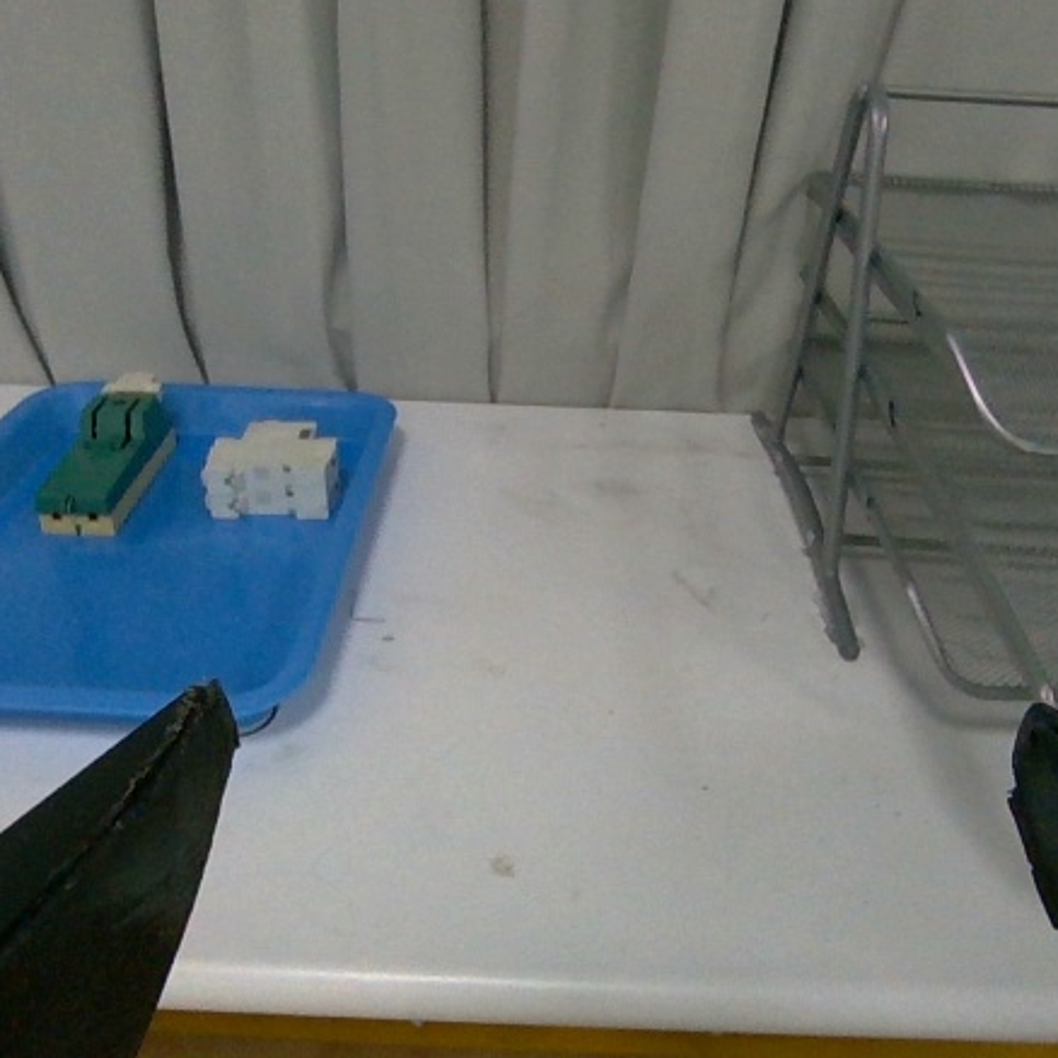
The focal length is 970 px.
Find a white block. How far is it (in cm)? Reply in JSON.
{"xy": [274, 477], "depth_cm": 59.3}
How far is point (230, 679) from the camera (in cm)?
48.0
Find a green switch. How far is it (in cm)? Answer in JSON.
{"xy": [100, 462], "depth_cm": 60.4}
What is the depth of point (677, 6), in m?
0.570
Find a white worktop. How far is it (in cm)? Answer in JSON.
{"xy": [571, 699], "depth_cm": 47.8}
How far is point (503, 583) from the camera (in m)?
0.558
